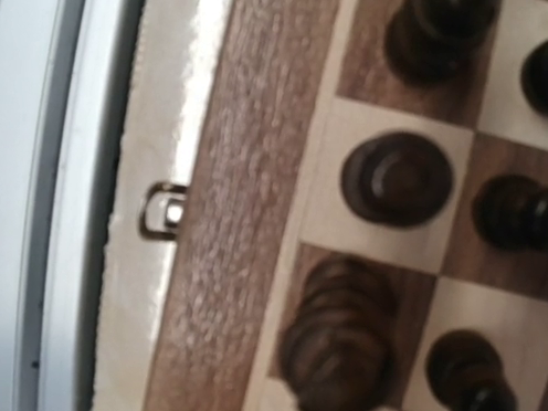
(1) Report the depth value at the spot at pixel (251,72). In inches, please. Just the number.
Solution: 4.6
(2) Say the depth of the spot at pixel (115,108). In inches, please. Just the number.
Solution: 5.8
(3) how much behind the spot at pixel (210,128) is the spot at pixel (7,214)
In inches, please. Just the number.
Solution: 1.3
